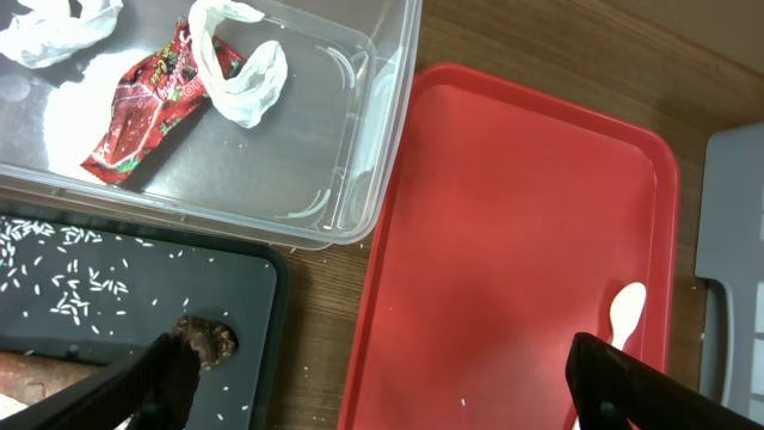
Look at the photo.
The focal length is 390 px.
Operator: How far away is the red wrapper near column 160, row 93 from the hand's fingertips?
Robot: 26.5 cm
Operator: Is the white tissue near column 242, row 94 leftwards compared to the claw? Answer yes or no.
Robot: yes
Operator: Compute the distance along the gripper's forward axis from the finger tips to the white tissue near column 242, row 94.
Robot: 21.6 cm
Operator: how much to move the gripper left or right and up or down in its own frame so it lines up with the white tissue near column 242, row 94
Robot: left 10.0 cm / up 2.8 cm
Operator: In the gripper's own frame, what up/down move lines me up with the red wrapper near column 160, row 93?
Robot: up 3.0 cm
